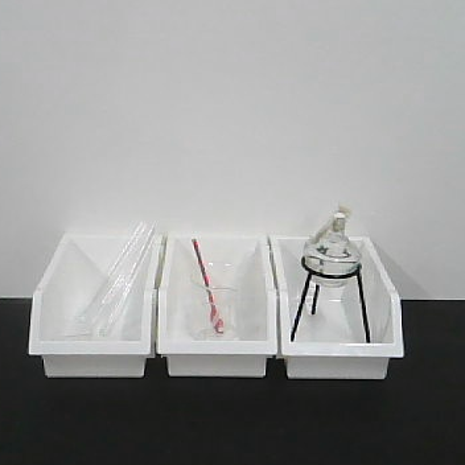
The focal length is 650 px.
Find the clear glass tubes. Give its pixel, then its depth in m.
(122, 283), 1.004 m
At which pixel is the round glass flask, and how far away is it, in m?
(330, 255), 0.906 m
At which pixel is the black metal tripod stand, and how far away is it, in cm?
(315, 293), 102.2 cm
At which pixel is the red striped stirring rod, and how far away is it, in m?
(218, 322), 0.962 m
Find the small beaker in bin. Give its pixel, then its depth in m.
(202, 325), 0.966 m
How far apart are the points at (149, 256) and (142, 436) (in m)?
0.29
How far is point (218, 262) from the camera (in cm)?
101.4
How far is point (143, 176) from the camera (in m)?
0.97
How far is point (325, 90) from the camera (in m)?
0.92
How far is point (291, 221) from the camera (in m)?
1.00
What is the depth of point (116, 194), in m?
0.98
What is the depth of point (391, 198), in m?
0.98
